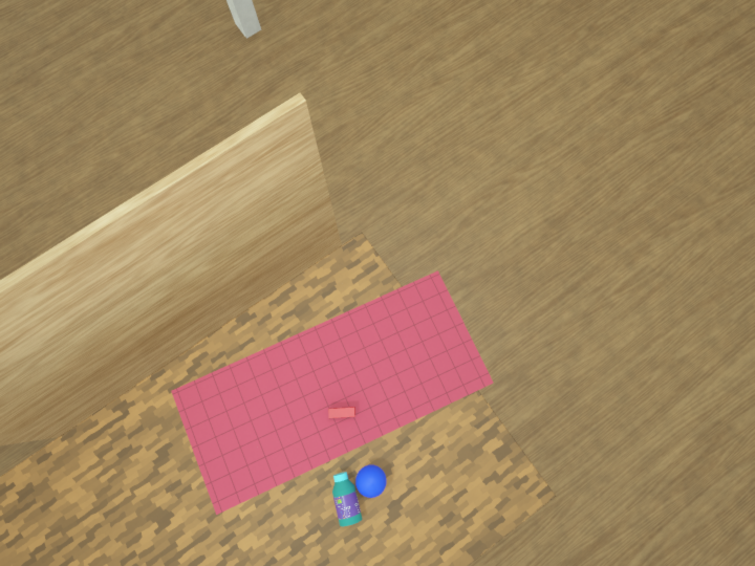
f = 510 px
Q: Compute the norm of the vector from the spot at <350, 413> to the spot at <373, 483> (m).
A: 0.155
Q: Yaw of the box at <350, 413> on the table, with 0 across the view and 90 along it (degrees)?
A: 4
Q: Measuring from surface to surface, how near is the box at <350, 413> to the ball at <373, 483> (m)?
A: 0.106
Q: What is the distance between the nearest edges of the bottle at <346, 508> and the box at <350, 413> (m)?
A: 0.116
